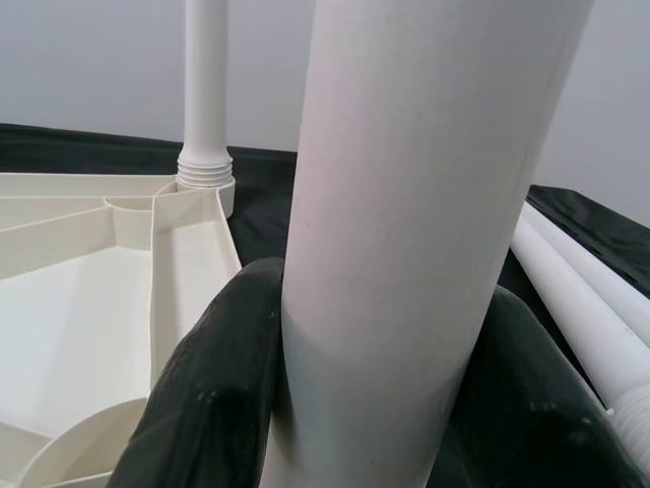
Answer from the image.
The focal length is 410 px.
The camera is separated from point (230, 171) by 15.6 inches.
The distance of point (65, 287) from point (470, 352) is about 12.7 inches.
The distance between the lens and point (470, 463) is 2.6 inches.
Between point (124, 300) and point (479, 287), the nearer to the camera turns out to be point (479, 287).
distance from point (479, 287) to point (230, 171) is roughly 14.2 inches
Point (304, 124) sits 2.4 inches from the camera.
